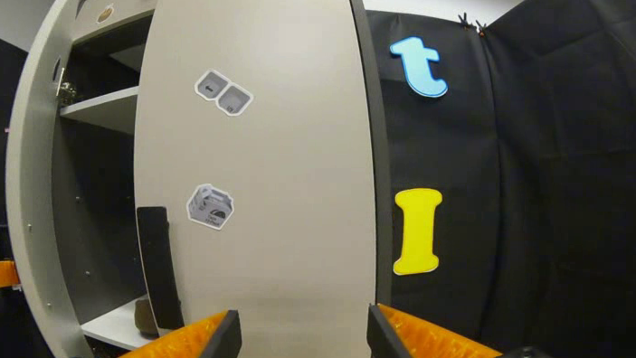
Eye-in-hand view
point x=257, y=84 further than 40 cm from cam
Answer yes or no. No
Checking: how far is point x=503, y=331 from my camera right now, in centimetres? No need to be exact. 76 cm
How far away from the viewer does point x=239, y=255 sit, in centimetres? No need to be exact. 26 cm
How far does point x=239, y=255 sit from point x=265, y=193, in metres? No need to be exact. 0.07 m
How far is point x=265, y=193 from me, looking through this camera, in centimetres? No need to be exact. 26 cm
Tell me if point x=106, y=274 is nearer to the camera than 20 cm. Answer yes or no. No
